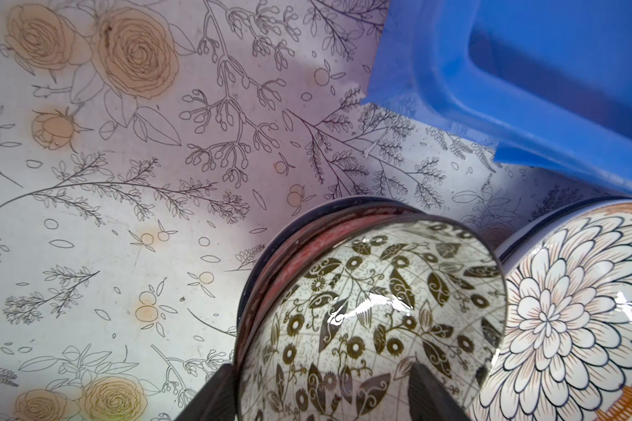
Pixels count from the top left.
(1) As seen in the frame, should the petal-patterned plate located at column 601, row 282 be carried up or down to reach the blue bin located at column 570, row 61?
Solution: up
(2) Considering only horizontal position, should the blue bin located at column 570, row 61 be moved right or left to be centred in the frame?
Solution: left
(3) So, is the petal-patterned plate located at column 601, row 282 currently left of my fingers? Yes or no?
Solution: no
